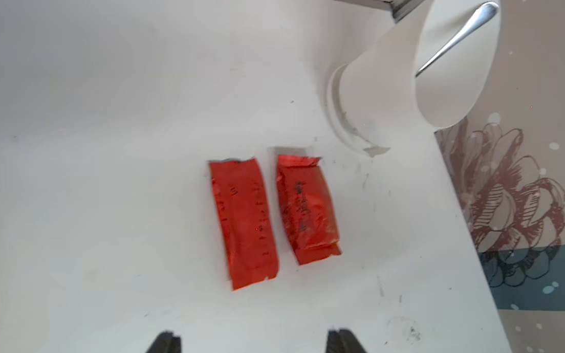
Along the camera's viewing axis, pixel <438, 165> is 55 cm out.
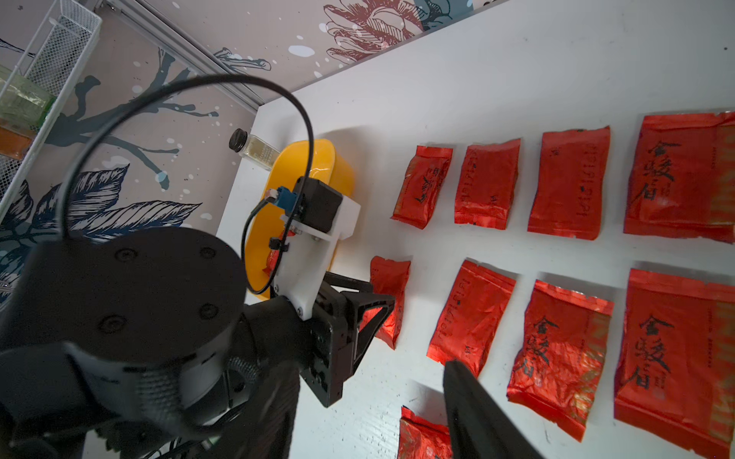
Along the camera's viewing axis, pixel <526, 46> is 32 cm out.
